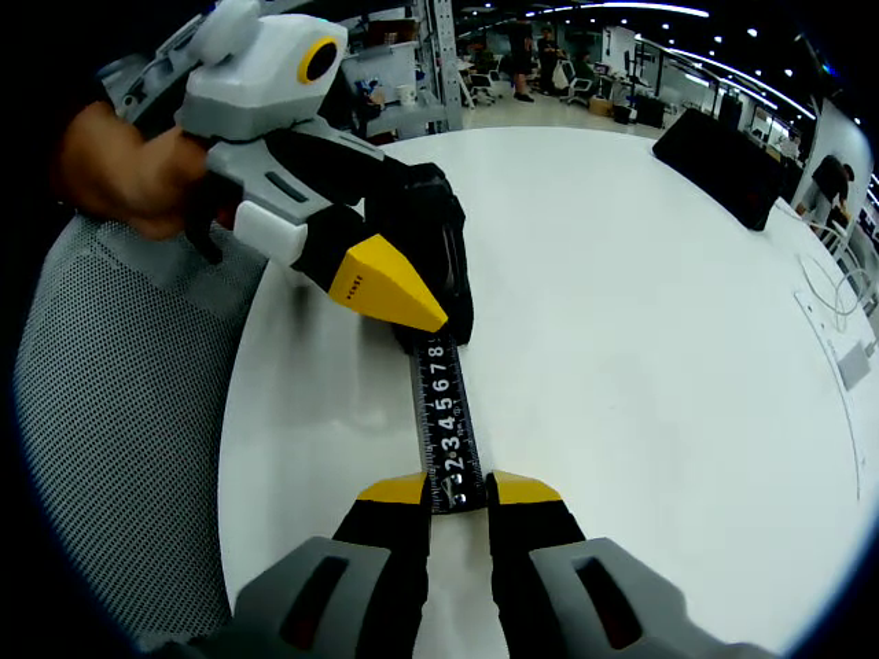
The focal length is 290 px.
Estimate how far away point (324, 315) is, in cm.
19.2
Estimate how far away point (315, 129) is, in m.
0.131
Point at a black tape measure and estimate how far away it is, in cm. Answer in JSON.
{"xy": [449, 453], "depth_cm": 11.9}
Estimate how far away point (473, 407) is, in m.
0.145
